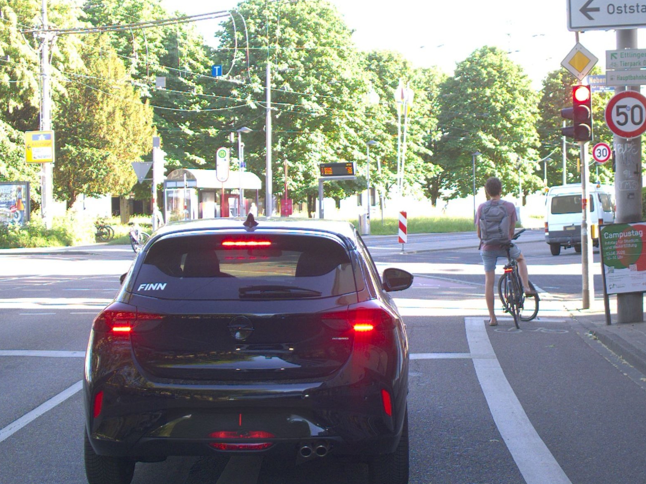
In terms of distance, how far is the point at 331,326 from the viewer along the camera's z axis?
6.96m

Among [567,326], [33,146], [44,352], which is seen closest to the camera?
[44,352]

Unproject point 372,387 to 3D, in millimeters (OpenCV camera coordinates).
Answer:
(244, 716, 6999)

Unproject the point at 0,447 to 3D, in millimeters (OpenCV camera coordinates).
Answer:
(-2034, 1283, 8947)

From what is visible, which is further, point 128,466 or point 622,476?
point 622,476

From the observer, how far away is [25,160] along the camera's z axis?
61609mm

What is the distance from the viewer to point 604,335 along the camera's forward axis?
1667cm

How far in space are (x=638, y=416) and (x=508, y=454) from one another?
1998 mm

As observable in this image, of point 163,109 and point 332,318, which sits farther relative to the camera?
point 163,109

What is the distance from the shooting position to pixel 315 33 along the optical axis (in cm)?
7446

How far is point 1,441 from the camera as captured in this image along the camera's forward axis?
912 centimetres

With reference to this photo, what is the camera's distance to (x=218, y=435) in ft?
22.6

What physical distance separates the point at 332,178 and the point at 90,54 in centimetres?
1981

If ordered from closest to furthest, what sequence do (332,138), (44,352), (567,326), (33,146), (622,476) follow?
(622,476), (44,352), (567,326), (33,146), (332,138)

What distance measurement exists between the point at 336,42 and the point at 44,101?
20431 millimetres

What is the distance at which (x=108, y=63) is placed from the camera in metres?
63.5

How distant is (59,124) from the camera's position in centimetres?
5574

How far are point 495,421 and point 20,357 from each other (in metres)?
5.89

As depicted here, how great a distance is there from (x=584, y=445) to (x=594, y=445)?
0.10m

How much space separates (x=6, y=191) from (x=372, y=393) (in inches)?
2154

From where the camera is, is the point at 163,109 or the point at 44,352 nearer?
the point at 44,352

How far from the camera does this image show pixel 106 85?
63596 mm

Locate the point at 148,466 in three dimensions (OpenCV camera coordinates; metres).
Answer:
(-0.90, 1.16, 7.36)
